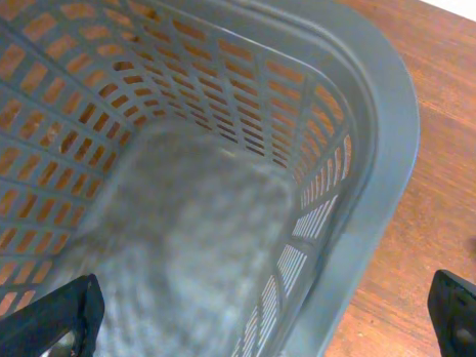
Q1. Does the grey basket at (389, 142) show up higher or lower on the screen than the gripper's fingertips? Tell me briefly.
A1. The grey basket at (389, 142) is higher in the picture.

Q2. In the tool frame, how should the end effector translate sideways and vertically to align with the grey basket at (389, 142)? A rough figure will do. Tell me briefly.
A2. Move 5 centimetres to the right and 2 centimetres up.

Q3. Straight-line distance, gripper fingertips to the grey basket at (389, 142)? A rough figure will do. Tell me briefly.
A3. 8 centimetres away.

